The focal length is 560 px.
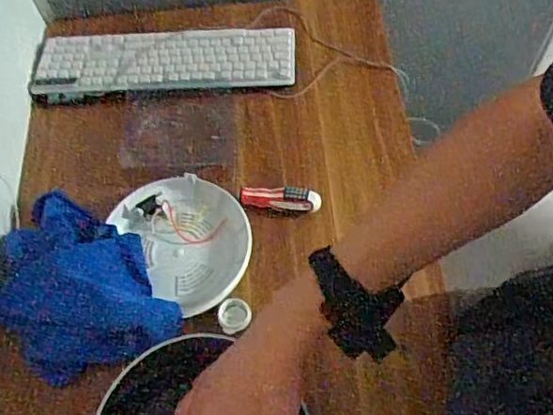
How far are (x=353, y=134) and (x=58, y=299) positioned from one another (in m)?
0.51

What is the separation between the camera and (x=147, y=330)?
71.7 centimetres

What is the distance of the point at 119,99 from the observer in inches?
38.32

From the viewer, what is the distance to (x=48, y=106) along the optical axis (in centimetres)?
98.1

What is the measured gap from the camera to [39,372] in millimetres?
691

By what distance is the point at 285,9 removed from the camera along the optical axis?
3.379 ft

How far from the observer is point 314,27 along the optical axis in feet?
3.46

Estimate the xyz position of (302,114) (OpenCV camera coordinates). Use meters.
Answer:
(0.043, -0.154, 0.918)

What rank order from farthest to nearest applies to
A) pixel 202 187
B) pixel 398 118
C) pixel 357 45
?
pixel 357 45
pixel 398 118
pixel 202 187

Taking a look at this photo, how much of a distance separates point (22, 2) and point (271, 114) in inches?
22.31

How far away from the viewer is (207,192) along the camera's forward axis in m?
0.81

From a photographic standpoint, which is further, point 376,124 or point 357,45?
point 357,45

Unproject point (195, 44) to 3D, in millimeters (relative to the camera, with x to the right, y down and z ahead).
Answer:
(-142, -287, 981)

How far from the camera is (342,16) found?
1066mm

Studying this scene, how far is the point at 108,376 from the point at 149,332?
75mm

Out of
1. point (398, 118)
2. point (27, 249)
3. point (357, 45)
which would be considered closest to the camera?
point (27, 249)

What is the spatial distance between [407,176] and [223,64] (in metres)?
0.36

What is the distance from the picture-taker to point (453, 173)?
901 mm

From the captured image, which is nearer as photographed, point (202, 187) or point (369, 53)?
point (202, 187)

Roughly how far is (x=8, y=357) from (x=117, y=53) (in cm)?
55.4

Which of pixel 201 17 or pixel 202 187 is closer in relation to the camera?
pixel 202 187

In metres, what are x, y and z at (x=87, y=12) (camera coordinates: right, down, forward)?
(-0.369, -0.381, 1.091)

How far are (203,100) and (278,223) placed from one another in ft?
0.92
